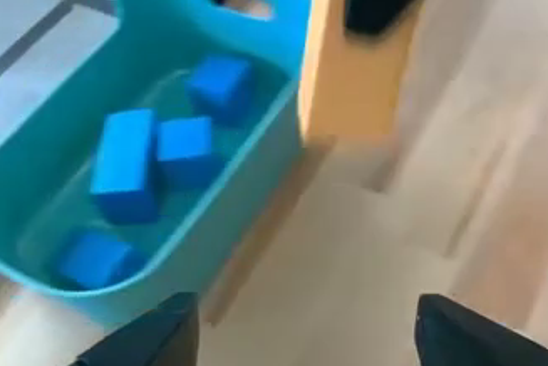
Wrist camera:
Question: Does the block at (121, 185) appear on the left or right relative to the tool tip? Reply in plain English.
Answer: Relative to my fingers, the block at (121, 185) is on my left.

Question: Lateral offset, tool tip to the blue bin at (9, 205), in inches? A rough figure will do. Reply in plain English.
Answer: Seen from the wrist camera, the blue bin at (9, 205) is offset from the fingertips by 6 in left.

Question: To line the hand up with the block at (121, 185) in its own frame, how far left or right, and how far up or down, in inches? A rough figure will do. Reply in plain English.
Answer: In the gripper frame, pointing the fingers straight at the block at (121, 185) calls for a shift of 3 in left and 1 in down.

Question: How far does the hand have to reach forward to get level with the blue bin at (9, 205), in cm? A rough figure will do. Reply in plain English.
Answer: The blue bin at (9, 205) lies ahead of the gripper tips, along the gripper axis, by 19 cm.

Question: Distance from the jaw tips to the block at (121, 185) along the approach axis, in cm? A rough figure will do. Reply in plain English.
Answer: Depth-wise, along the approach, the block at (121, 185) lies in front of the fingers by 18 cm.

